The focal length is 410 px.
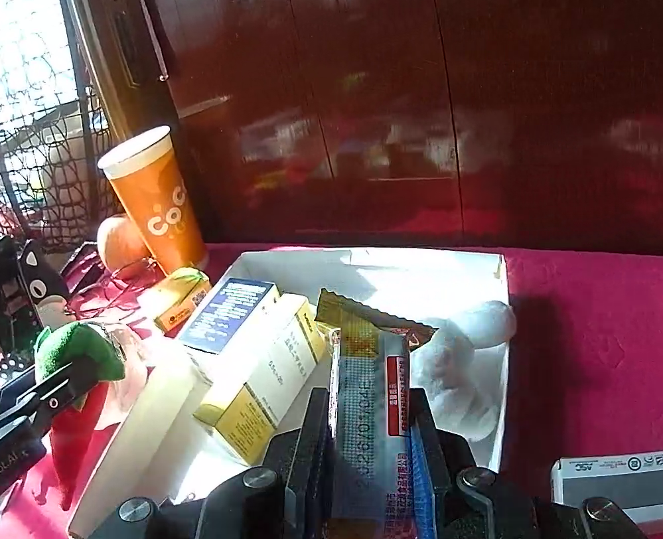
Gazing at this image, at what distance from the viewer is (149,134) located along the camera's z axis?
41.3cm

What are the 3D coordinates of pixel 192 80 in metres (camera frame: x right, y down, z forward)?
(-0.153, -0.206, 0.393)

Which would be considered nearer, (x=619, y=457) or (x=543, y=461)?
(x=619, y=457)

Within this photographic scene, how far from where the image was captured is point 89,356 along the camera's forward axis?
0.197m

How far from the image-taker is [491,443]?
222 mm

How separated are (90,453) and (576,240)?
1.638ft

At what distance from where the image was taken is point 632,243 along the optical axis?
0.326 m

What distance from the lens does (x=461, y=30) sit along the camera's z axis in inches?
11.06

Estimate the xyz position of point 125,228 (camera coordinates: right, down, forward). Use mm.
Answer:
(-266, -57, 481)

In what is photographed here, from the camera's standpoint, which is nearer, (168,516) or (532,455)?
(168,516)

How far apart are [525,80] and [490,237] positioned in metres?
0.164

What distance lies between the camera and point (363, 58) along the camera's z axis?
326 mm

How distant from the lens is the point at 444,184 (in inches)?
14.83

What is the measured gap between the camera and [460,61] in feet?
0.977

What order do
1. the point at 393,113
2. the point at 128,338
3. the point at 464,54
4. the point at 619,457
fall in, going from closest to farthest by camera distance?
1. the point at 619,457
2. the point at 464,54
3. the point at 128,338
4. the point at 393,113

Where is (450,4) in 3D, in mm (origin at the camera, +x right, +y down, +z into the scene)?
(90, -217, 270)

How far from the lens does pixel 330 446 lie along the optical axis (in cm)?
9.6

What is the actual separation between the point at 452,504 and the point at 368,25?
348 millimetres

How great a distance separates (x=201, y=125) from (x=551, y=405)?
43.4 cm

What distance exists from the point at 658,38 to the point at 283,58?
33.3 cm

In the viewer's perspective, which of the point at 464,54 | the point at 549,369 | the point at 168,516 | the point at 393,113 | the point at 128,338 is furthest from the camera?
the point at 393,113

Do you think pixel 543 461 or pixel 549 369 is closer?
pixel 543 461

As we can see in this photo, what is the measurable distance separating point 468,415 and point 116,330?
28.7 cm
